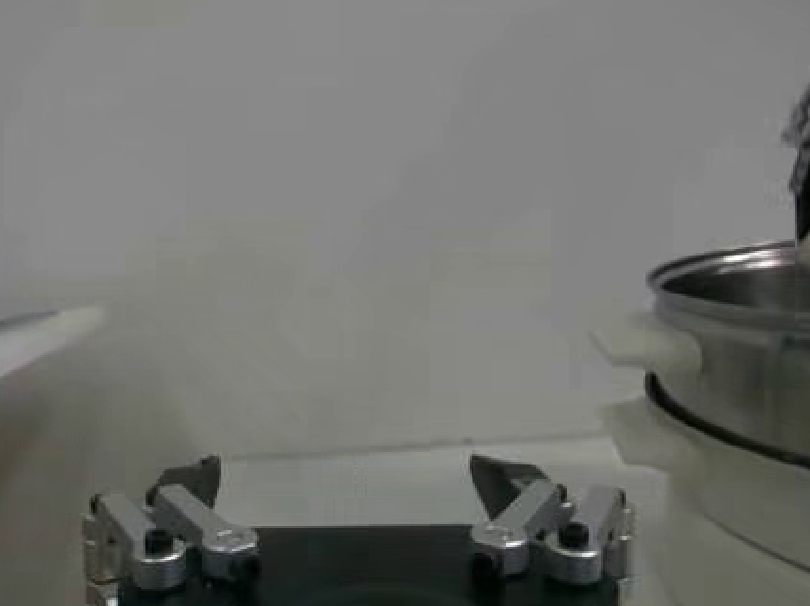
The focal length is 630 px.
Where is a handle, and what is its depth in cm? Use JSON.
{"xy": [639, 342], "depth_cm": 35.7}
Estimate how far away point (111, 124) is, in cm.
71.3
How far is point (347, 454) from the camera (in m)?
0.73
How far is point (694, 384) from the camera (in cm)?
34.5
